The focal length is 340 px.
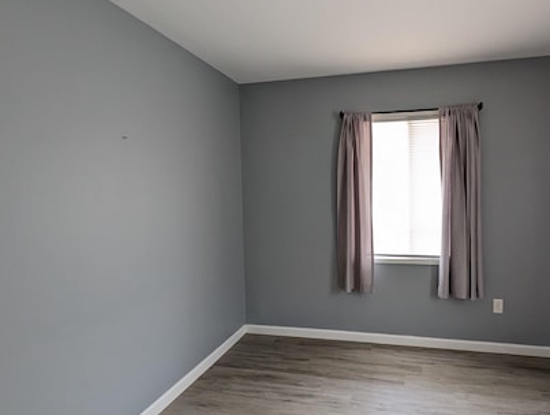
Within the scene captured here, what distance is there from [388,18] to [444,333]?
100 inches

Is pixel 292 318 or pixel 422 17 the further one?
pixel 292 318

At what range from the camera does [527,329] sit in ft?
8.07

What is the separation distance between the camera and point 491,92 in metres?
2.47

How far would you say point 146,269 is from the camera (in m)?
2.30

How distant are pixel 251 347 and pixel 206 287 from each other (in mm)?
761

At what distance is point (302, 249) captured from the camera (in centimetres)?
324

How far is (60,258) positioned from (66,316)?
0.28 metres

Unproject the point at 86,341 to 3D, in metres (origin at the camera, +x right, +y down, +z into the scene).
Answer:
(-0.91, 0.68, 1.93)

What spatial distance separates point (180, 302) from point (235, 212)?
3.31 ft

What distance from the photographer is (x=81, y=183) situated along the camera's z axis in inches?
74.8

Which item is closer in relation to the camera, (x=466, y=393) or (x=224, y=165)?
(x=466, y=393)

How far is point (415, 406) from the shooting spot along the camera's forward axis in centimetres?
206

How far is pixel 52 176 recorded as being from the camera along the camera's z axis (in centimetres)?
177

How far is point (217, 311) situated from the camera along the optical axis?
3.05 meters

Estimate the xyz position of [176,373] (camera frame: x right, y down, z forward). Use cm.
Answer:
(-65, 117, 256)

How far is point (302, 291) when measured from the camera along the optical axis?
3.25 metres

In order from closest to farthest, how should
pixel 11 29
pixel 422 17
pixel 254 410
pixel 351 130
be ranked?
pixel 11 29 < pixel 422 17 < pixel 254 410 < pixel 351 130

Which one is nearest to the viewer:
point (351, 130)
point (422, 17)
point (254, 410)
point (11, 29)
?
point (11, 29)

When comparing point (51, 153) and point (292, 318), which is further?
point (292, 318)

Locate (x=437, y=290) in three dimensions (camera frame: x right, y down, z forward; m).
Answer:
(1.44, 0.73, 2.73)

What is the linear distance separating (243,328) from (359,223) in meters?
1.58

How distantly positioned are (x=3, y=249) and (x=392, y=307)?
103 inches
